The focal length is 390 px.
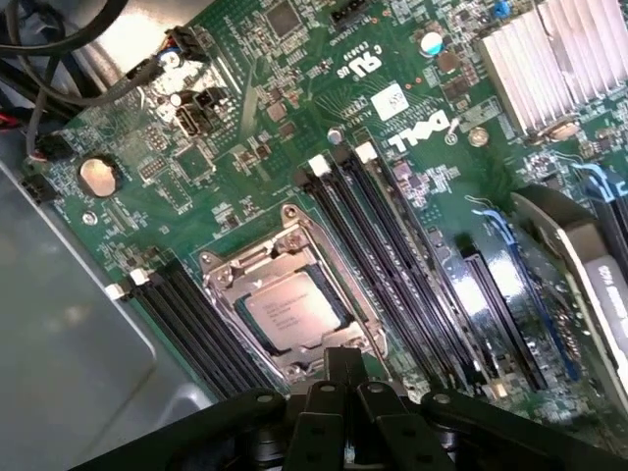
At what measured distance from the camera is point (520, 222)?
6.41 inches

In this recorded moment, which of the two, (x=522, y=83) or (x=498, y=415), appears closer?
(x=498, y=415)

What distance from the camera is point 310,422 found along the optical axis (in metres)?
0.087

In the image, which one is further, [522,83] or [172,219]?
[172,219]

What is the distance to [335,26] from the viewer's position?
16.2 cm

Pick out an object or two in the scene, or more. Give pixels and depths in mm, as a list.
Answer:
- motherboard (246, 147): 188 mm
- finned heatsink (549, 59): 147 mm
- socket (286, 299): 208 mm

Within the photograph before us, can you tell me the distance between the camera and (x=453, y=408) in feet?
0.311

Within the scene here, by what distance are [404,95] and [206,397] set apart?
0.222m

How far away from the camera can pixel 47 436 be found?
0.168m

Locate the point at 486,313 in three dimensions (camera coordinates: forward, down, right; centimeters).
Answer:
(20.0, 3.8, 9.0)

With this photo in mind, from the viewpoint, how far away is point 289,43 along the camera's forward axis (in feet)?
0.550

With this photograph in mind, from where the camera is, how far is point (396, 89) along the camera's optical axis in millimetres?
168

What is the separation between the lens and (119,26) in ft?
0.614

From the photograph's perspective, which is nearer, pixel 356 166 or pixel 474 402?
pixel 474 402

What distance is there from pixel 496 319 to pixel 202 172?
6.55 inches

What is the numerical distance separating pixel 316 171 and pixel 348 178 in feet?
0.067

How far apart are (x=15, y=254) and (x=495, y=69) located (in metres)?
0.237

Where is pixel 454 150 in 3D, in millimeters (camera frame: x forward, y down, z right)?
(174, -40, 64)
